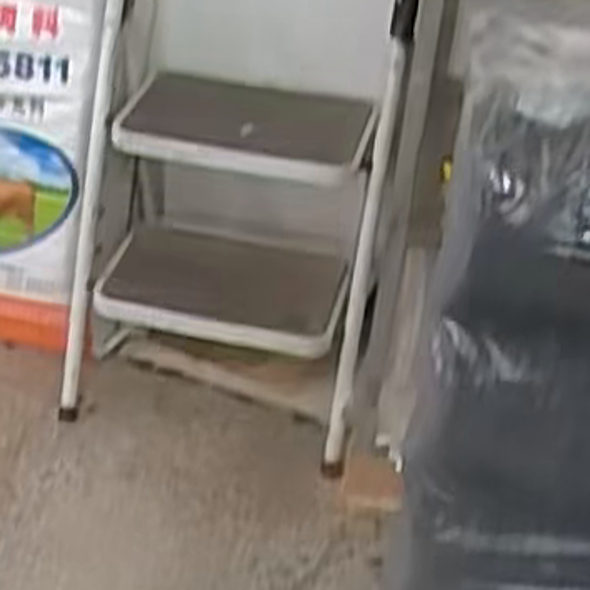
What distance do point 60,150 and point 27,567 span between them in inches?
23.46

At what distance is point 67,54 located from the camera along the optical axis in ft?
5.508

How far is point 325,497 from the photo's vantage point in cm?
174.8

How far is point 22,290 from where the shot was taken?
71.35 inches

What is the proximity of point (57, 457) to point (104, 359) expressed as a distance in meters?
0.215

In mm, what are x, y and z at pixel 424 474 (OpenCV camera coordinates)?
(132, 184, 1247)

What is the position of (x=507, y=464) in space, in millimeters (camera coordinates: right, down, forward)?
(210, 167, 1207)

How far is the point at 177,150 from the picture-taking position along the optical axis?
1.669m

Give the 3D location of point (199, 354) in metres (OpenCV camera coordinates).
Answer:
(-0.151, 0.093, 1.889)

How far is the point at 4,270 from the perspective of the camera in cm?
184.1

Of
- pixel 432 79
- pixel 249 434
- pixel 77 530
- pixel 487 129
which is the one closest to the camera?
pixel 487 129

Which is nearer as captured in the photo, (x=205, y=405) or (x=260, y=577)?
(x=260, y=577)

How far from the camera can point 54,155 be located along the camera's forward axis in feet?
5.741

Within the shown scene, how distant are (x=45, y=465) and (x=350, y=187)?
0.600 metres

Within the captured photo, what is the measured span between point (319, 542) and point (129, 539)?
0.856 feet

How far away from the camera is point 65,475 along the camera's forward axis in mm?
1740

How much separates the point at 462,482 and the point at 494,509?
0.043 meters

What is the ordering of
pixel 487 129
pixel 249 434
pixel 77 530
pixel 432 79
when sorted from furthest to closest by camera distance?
pixel 249 434, pixel 77 530, pixel 432 79, pixel 487 129

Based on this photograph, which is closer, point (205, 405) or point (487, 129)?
point (487, 129)

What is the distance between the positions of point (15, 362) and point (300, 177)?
0.576 m

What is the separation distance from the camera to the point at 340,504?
1.738 metres

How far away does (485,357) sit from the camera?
1.148 m

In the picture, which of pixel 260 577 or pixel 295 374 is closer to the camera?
pixel 260 577
